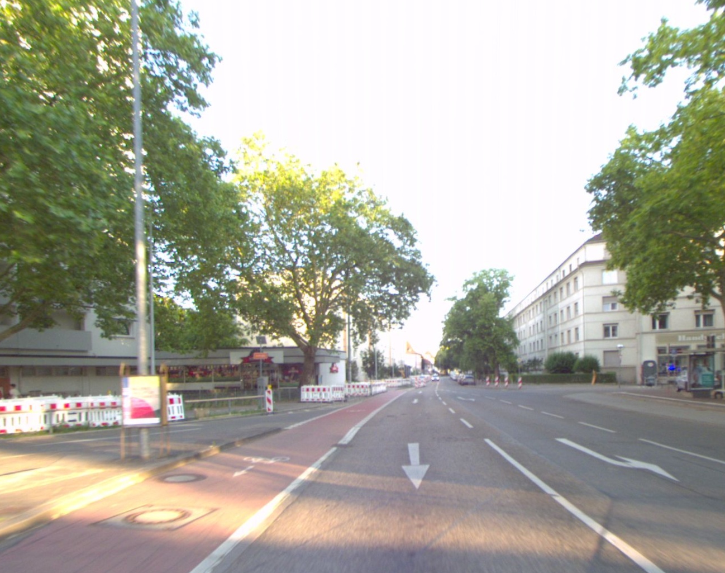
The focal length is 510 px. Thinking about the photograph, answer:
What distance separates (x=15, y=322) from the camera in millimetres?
35009

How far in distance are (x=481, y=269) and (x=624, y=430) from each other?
64.5 meters

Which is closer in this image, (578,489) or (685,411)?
(578,489)

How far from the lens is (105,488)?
23.7ft

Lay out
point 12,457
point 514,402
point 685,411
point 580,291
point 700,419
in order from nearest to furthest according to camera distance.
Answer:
point 12,457 → point 700,419 → point 685,411 → point 514,402 → point 580,291

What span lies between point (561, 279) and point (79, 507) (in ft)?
220

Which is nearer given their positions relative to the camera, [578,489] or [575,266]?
[578,489]

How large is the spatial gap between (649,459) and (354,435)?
7992 millimetres

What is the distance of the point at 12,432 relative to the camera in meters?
16.6

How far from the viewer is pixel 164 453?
10951 mm

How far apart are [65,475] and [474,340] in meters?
67.1

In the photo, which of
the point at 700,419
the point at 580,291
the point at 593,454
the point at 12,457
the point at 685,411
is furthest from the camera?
the point at 580,291

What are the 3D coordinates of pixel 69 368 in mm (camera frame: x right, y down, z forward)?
(-20589, 6008, 37804)

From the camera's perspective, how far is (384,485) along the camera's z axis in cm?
762

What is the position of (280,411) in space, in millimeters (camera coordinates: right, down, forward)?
(-4087, 6402, 25829)

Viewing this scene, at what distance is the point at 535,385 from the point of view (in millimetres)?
44617

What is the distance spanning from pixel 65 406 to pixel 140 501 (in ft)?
42.4

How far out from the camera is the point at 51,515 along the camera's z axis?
5.87 metres

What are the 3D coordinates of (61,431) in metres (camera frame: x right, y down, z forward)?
(-9.99, 4.91, 17.39)

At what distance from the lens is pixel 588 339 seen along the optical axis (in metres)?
55.0

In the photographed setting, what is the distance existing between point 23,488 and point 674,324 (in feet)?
161

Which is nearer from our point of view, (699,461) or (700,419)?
(699,461)

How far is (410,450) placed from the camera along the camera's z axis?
11.1 meters
